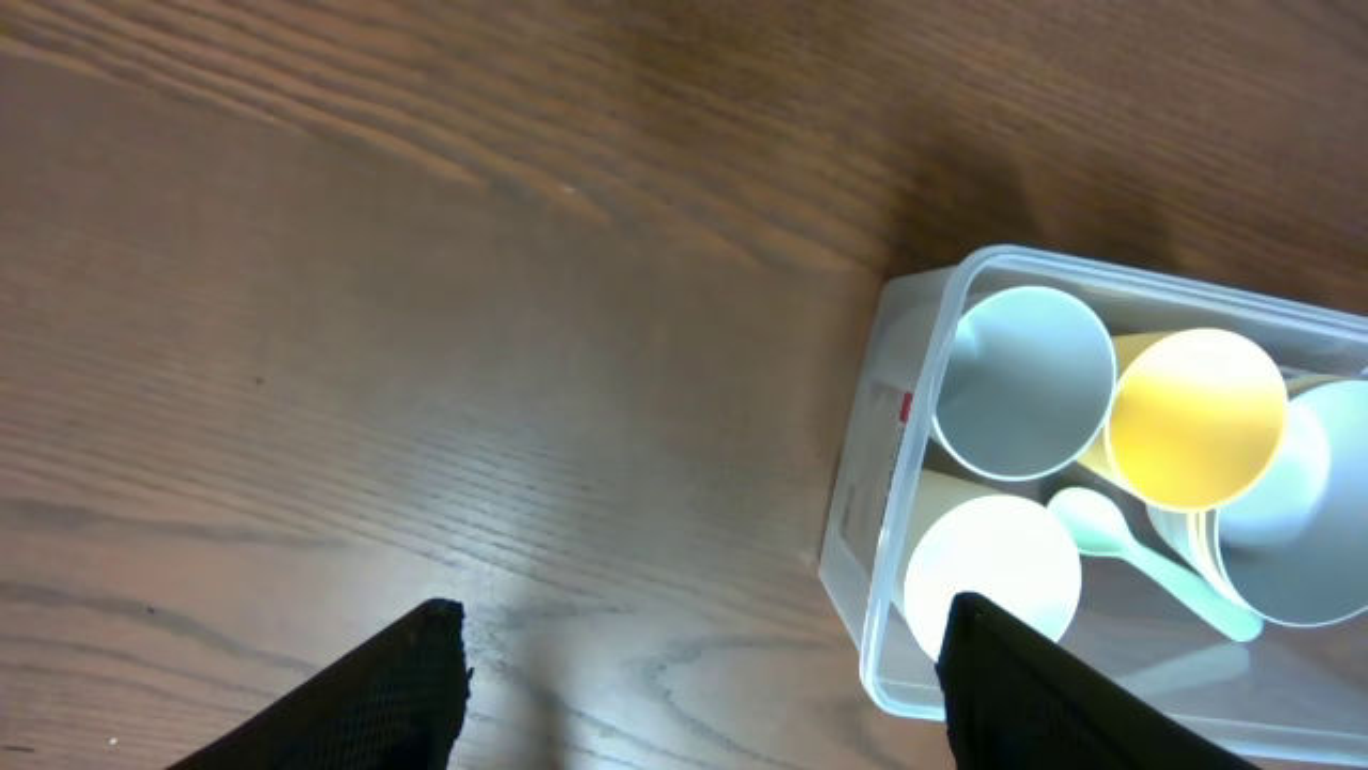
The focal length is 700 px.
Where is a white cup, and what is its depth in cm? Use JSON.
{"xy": [1029, 386], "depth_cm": 31.1}
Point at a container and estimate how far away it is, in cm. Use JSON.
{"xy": [1294, 724], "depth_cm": 33.7}
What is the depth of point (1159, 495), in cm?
28.2
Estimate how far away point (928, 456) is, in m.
0.33
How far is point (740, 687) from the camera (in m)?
0.37
